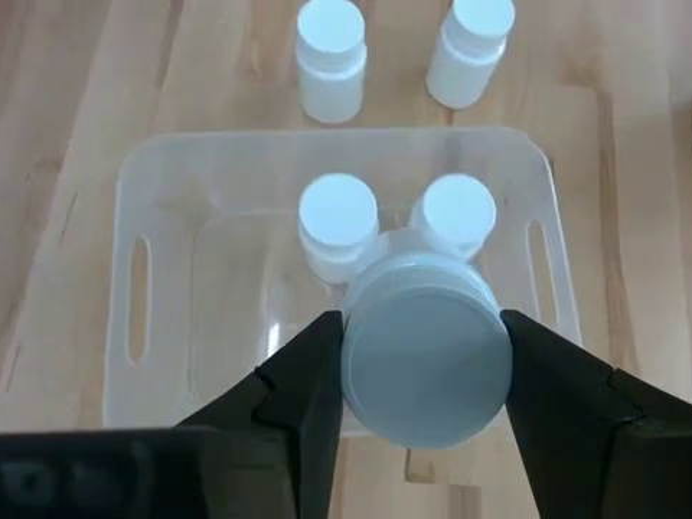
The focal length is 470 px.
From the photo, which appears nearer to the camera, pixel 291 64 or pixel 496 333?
pixel 496 333

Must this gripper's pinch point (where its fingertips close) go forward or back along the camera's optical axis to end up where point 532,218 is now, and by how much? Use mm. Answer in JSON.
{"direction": "forward", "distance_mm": 124}

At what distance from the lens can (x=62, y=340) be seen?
10.69 inches

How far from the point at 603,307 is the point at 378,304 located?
0.247 meters

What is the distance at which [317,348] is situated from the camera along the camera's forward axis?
0.085m

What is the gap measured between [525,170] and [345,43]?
0.114 metres

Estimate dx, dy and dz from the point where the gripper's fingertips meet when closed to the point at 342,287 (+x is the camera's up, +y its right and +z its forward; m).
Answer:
(0.001, -0.022, 0.173)

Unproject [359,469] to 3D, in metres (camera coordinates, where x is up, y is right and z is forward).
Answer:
(-0.115, 0.008, 0.257)

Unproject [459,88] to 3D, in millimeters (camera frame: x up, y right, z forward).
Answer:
(109, 72, 294)

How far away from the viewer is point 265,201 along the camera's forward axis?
0.294 metres

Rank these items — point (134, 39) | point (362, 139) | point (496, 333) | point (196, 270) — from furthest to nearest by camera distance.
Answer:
point (134, 39)
point (196, 270)
point (362, 139)
point (496, 333)

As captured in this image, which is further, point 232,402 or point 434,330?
point 434,330

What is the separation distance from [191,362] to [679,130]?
1.187ft

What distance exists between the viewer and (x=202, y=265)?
0.284 meters

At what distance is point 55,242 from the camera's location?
285 mm

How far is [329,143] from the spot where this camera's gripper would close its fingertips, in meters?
0.142

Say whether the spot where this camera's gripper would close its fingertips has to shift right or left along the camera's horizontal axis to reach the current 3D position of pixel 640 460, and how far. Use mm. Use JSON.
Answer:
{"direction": "right", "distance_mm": 18}

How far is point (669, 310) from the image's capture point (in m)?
0.283

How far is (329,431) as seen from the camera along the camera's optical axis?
0.275 ft

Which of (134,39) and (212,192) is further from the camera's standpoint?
(134,39)

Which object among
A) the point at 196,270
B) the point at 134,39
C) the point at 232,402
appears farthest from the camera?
the point at 134,39

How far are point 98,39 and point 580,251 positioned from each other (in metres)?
0.344

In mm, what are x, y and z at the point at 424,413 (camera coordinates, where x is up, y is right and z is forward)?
(-31, 16, 96)

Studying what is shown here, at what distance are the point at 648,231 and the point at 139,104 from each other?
0.343 m

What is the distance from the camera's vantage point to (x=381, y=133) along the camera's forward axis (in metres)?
0.219

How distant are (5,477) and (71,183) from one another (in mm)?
298

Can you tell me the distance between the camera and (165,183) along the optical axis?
0.776 ft
